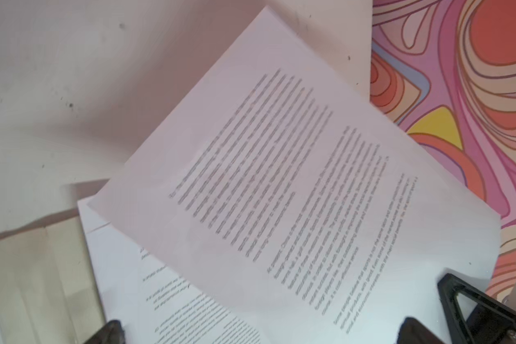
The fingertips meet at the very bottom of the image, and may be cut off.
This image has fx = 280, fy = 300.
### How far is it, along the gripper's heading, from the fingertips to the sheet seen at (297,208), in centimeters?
11.2

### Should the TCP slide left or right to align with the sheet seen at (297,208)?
right

